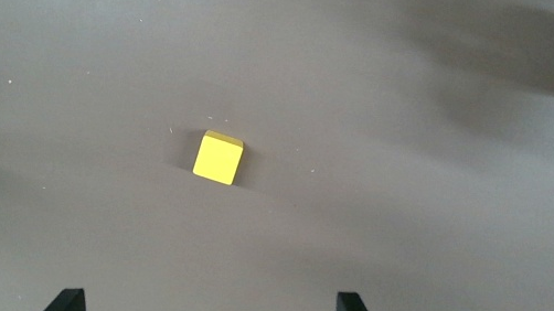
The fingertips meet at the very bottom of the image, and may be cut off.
Tell me how far the end effector's fingertips are from the yellow block. Roughly is fine.

Approx. 35 centimetres.

